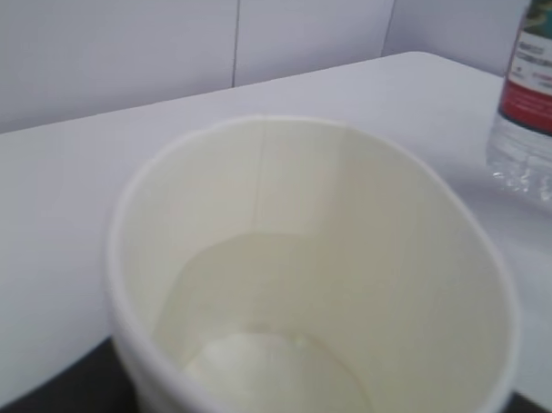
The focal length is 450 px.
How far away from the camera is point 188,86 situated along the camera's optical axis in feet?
1.37

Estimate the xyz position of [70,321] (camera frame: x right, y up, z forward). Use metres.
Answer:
(-0.085, -0.048, 0.188)

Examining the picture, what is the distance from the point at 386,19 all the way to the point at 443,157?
0.37m

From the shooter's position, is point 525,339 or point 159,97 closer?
point 525,339

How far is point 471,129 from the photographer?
1.453 feet

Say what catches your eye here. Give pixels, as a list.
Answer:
- cup (345, 212)

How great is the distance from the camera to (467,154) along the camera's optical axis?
38.8 cm

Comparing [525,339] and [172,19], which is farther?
[172,19]

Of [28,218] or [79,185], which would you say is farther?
[79,185]

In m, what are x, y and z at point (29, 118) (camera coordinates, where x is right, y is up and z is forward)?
(-0.179, 0.064, 0.324)

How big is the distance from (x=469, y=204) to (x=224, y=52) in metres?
0.26

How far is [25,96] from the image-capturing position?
12.36 inches

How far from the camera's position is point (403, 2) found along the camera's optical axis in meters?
0.69

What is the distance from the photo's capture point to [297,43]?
513 millimetres

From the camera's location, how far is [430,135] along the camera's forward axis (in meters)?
0.41

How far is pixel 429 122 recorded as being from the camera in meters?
0.44

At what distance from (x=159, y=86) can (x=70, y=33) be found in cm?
9.0

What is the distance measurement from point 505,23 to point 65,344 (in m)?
0.67
